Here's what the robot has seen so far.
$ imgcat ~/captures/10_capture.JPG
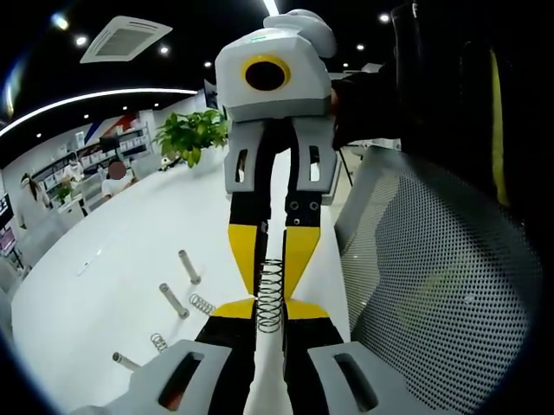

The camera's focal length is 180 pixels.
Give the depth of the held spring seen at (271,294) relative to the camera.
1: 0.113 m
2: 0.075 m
1
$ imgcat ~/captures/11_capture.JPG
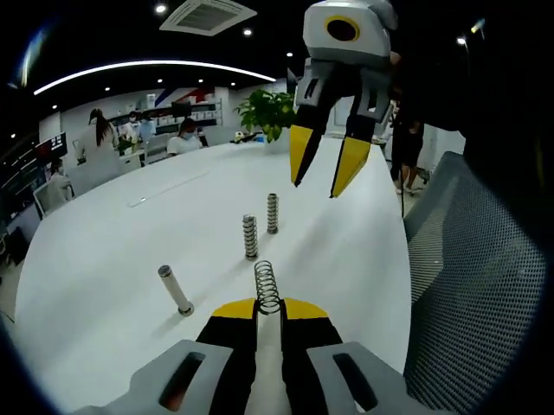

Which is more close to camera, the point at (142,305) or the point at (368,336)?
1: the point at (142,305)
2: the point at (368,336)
2
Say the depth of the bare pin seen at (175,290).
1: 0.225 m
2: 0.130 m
2
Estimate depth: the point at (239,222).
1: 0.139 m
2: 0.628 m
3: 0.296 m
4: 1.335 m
3
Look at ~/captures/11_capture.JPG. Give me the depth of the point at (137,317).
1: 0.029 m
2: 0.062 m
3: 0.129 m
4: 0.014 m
3
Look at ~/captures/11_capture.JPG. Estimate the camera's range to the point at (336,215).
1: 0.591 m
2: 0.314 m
2
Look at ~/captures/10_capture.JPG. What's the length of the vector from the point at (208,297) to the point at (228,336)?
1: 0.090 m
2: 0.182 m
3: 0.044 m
2
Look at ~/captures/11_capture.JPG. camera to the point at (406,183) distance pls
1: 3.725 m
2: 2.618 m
2
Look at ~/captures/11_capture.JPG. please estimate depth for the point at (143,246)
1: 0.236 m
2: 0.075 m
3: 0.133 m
1
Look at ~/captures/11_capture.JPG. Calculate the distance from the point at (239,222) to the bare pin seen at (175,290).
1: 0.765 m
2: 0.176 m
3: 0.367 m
2
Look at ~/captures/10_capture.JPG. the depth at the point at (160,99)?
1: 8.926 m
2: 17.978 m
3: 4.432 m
3
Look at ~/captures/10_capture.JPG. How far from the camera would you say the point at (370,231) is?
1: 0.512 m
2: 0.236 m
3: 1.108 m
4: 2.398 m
2
